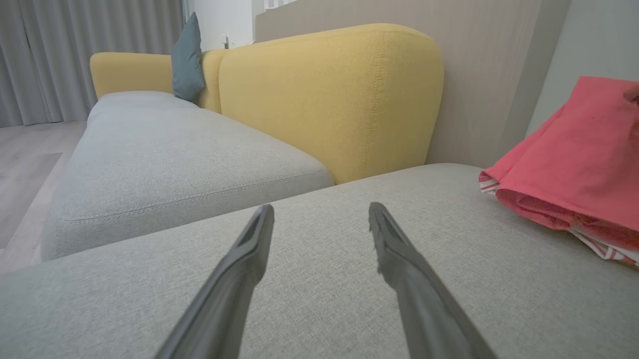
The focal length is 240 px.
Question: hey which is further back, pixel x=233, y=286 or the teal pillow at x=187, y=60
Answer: The teal pillow at x=187, y=60 sits farther back.

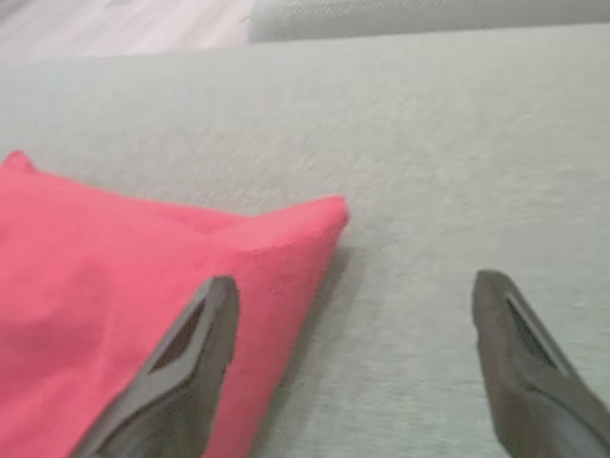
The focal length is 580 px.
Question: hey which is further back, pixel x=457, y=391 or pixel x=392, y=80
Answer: Pixel x=392, y=80 sits farther back.

